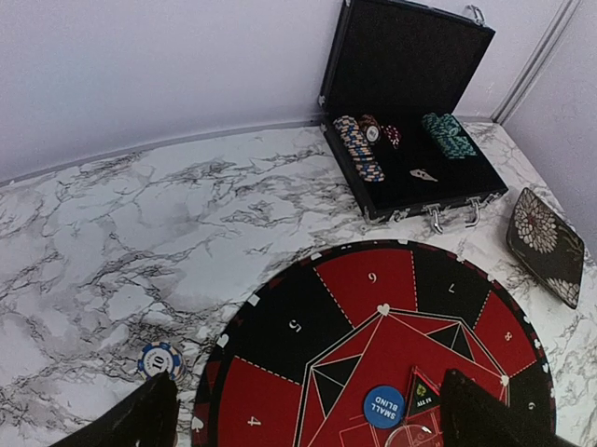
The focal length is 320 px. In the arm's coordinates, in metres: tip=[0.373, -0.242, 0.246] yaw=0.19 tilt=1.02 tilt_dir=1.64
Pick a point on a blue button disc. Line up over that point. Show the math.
Blue button disc: at (384, 405)
Going straight down, the gripper lands at: (266, 405)
Gap right in the picture: about 0.128 m
Gap up in the picture: about -0.004 m
Picture right, in the arm's axes = (cos(yaw), sin(yaw)) = (cos(0.19), sin(0.19)) = (0.982, 0.189)
Picture up, in the arm's axes = (-sin(yaw), cos(yaw)) = (-0.189, 0.982)
Move = gap right * picture right + gap up * picture up = 0.128 * (0.982, 0.189) + (-0.004) * (-0.189, 0.982) = (0.126, 0.020) m
Goal = tip + move = (0.373, -0.242) + (0.126, 0.020) = (0.499, -0.222) m
Length of the move = sqrt(0.126^2 + 0.020^2) = 0.128 m
Lined up before moving (within 0.02 m)? 0.128 >= 0.02, so no
